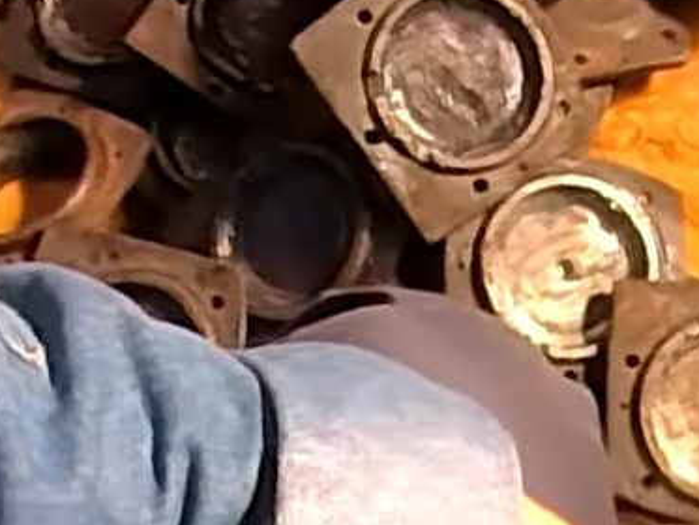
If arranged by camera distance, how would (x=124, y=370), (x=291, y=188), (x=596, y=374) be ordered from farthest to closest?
(x=291, y=188) → (x=596, y=374) → (x=124, y=370)

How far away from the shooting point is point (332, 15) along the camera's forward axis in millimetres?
873

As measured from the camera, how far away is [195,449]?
0.269 metres

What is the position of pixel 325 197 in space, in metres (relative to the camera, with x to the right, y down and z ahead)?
(-0.017, -0.045, 0.925)

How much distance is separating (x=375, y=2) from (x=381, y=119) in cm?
8.0

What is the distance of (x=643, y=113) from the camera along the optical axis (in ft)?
3.203

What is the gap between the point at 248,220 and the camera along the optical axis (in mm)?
962

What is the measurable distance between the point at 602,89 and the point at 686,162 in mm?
82

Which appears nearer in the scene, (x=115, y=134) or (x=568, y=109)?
(x=568, y=109)

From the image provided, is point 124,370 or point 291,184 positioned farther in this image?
point 291,184

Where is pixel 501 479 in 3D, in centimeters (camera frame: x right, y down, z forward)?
(3.5, 4.9, 30.0)

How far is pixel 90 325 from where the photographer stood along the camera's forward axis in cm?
27.8

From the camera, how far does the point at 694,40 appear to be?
985mm

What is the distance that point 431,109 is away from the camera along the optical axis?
2.826ft

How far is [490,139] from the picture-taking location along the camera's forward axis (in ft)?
2.821

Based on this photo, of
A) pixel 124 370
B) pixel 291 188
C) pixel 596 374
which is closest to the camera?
pixel 124 370

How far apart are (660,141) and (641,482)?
0.913 feet

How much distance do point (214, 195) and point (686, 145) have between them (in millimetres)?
347

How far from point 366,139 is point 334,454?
59.2 centimetres

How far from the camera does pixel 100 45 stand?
3.481 feet

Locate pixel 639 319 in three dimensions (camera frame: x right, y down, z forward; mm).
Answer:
(185, 37, 835)

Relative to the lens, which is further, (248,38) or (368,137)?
(248,38)

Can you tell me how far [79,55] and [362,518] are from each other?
2.809 ft
